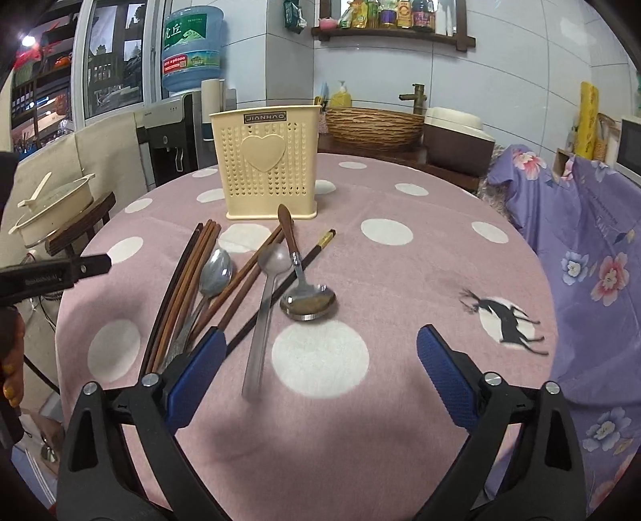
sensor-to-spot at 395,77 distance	880 mm
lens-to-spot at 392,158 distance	695 mm
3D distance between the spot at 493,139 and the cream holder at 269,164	651 mm
